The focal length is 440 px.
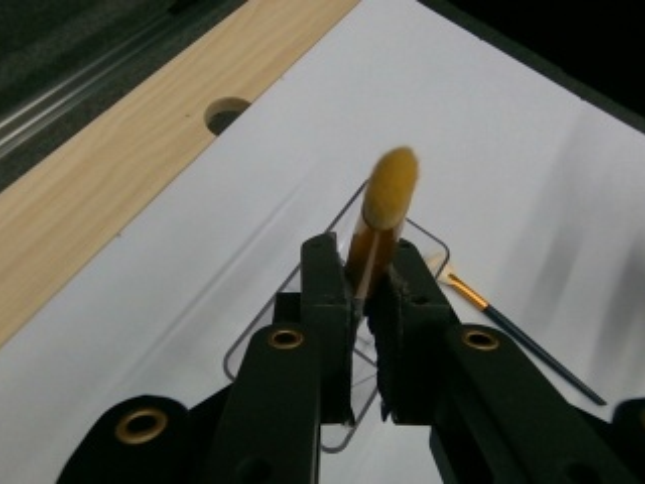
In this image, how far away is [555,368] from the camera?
0.318m

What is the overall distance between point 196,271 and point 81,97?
43.15 inches

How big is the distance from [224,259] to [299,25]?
284mm

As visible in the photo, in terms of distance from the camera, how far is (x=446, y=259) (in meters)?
0.341

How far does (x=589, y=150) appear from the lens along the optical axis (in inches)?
16.80

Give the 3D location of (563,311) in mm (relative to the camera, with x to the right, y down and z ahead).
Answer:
(188, 54, 343)

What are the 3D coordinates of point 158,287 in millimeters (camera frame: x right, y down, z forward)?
(-111, 31, 292)

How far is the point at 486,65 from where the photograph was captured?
0.452m

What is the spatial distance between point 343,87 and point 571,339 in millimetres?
283

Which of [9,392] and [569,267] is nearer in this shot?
[9,392]

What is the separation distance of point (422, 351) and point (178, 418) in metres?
0.044

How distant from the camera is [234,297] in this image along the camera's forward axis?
30.0 centimetres

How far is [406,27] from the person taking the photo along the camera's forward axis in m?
0.454

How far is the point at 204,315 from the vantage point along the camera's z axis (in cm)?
29.0

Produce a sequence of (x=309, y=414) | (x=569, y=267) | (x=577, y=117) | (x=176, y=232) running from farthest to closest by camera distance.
(x=577, y=117) → (x=569, y=267) → (x=176, y=232) → (x=309, y=414)

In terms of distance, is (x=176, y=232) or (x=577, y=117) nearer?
(x=176, y=232)

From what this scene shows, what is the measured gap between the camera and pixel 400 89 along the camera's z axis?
41.4cm
